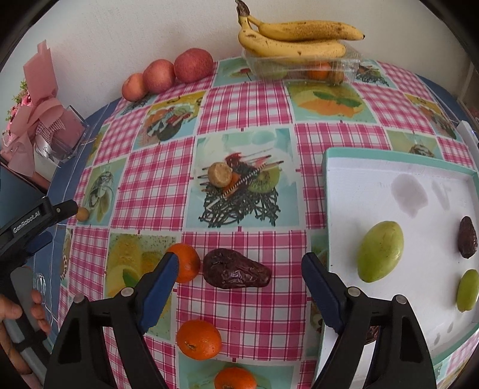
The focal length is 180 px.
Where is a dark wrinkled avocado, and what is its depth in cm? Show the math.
Pixel: (227, 269)
Edge pixels: (237, 251), (237, 288)
Size in pixels = 288 − 251 = 37 px
True size ≈ 2.9 cm
Depth = focal length × true size ÷ size in pixels = 180 × 2.9 ÷ 37 = 14.1 cm
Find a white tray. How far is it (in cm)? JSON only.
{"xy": [353, 176], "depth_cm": 16.0}
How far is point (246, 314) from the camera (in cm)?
14.1
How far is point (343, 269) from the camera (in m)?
0.133
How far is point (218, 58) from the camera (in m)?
0.310
